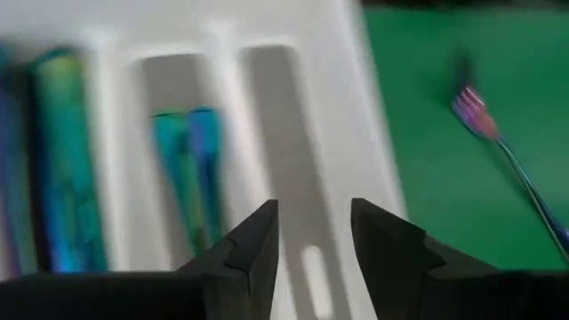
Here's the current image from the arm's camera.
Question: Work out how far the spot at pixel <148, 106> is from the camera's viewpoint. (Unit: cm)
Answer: 15.2 cm

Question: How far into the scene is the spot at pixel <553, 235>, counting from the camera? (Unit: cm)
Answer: 21.7 cm

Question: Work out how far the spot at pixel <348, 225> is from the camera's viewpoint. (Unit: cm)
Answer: 17.2 cm

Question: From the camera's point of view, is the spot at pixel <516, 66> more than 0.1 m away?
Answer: yes

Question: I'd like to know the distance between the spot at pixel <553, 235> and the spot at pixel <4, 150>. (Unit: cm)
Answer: 34.5 cm

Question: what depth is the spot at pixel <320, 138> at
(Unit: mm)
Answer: 176 mm

